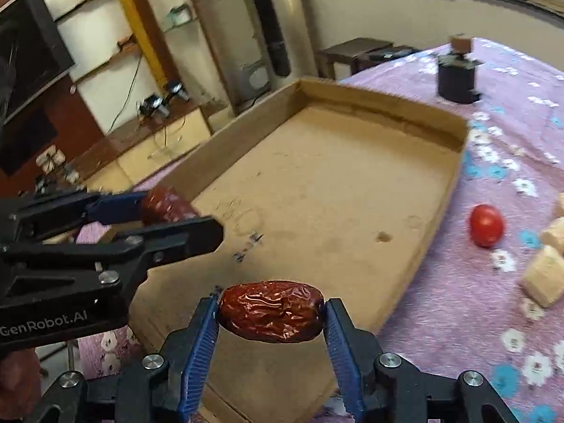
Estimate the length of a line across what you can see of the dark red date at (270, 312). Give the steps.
Real size ≈ 2.4 cm
Edge pixels: (270, 281), (270, 342)
Size in the image = 342 - 281 = 61 px
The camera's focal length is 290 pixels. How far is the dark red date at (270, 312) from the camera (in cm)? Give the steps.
Depth = focal length · real size / size in the image = 290 · 2.4 / 61 = 11.4 cm
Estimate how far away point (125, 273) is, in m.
0.095
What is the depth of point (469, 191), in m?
0.208
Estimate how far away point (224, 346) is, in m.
0.176
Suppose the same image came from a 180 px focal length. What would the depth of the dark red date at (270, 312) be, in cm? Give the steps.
Depth = focal length · real size / size in the image = 180 · 2.4 / 61 = 7.1 cm
